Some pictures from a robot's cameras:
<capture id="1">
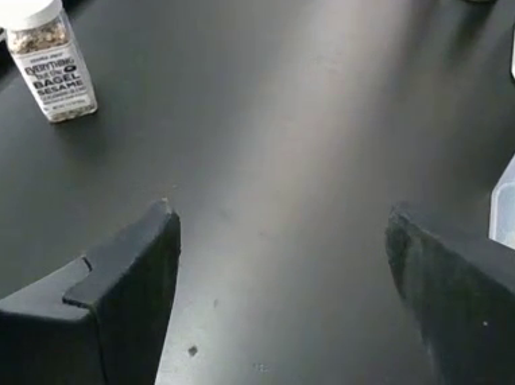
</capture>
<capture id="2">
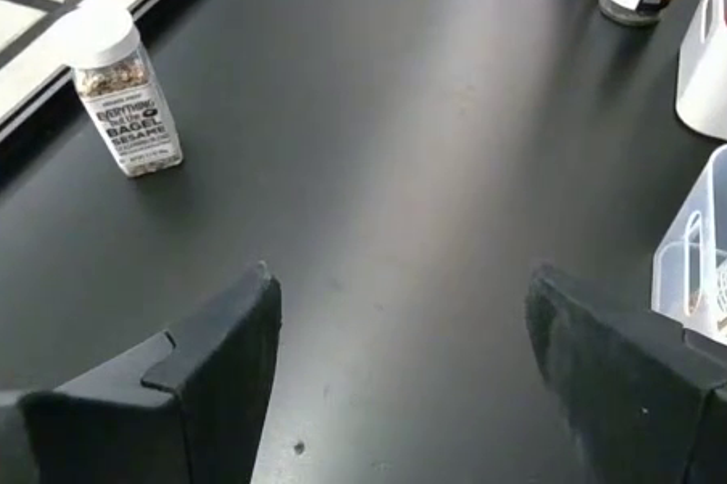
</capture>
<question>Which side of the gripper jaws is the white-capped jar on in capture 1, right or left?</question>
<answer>left</answer>
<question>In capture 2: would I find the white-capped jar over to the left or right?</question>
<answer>left</answer>
